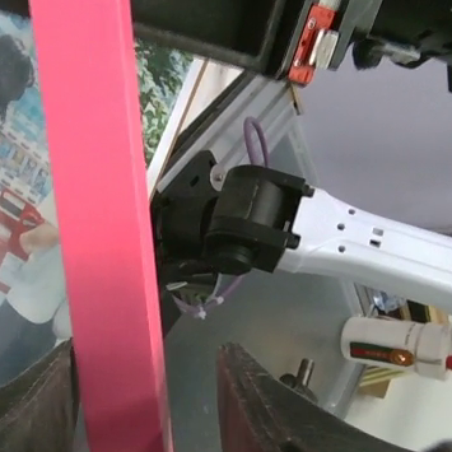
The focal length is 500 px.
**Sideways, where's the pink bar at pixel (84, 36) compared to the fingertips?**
Left: 1.4 cm

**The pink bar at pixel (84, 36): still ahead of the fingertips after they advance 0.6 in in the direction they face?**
Yes

